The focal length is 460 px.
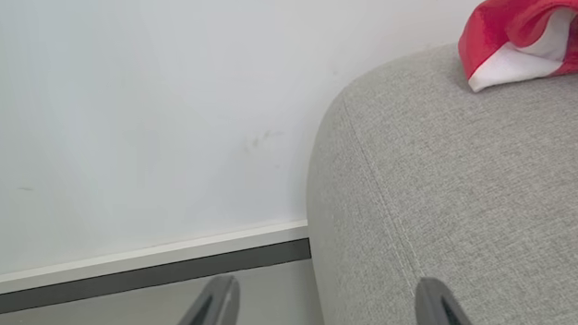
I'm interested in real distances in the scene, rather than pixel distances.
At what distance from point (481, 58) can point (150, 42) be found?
0.346 metres

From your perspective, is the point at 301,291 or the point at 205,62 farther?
the point at 301,291

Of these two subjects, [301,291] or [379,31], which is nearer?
[379,31]

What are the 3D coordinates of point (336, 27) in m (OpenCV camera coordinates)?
(0.051, -0.142, 0.517)

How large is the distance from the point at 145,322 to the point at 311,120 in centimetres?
36.5

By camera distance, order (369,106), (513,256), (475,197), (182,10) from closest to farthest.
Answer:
(513,256)
(475,197)
(369,106)
(182,10)

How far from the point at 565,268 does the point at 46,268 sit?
26.11 inches

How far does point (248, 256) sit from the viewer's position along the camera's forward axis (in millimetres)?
658

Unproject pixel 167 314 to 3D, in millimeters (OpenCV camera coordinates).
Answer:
(-177, 215, 626)

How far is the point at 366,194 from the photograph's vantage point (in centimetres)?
27.3

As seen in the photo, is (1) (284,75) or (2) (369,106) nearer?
(2) (369,106)

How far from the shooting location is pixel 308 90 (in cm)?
55.0

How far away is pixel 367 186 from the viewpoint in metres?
0.277

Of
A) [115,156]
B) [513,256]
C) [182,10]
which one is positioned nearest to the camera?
[513,256]

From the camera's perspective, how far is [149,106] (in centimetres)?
54.2

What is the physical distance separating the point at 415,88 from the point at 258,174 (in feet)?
1.018

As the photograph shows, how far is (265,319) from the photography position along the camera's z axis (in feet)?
1.955

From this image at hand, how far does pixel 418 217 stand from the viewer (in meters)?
0.227

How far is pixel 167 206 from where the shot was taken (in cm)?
61.0

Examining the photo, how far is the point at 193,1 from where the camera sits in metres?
0.494

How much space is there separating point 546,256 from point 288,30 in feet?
1.307

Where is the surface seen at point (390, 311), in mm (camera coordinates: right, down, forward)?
(48, 71, 205)

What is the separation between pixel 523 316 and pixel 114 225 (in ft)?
1.851
